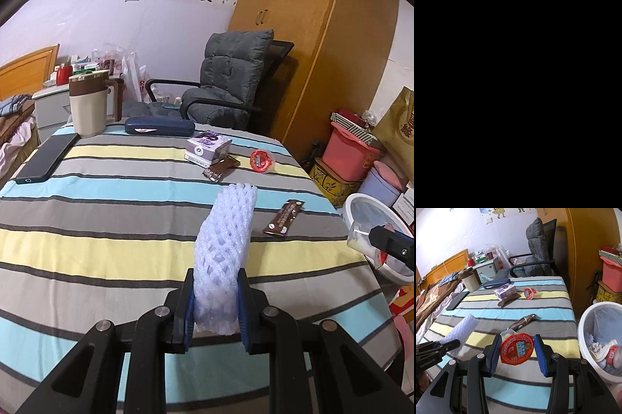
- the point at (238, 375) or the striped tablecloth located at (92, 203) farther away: The striped tablecloth located at (92, 203).
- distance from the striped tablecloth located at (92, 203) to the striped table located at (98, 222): 1.3 inches.
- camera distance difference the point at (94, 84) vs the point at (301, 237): 1.4 inches.
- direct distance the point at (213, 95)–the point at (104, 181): 22.9 inches.
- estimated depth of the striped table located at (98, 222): 7.4 inches.
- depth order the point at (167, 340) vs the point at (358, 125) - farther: The point at (358, 125).
